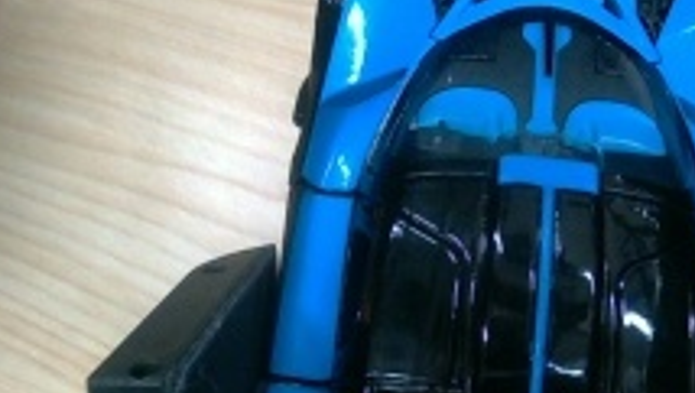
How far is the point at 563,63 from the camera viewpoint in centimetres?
8.4

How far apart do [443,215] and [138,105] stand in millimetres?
211

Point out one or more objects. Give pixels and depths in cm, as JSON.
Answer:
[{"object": "blue toy car", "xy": [537, 248], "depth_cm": 7.5}]

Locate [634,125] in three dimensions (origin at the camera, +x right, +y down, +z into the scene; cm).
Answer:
(3.4, -0.8, 8.0)

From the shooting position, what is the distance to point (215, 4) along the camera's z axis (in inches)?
11.48

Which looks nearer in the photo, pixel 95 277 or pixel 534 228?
pixel 534 228

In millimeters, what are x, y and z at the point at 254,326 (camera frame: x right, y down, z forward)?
(-10, 15, 80)

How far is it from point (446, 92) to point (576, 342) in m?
0.03

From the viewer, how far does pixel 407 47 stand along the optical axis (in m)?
0.09

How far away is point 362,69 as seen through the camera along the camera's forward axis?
0.09 meters

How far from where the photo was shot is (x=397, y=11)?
0.287 ft

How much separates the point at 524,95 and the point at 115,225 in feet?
0.62

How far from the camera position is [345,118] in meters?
0.08

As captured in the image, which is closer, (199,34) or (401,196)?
(401,196)

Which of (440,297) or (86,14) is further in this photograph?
(86,14)

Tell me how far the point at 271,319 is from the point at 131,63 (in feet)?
0.72

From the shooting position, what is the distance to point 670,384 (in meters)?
0.07

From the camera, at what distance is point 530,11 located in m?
0.09
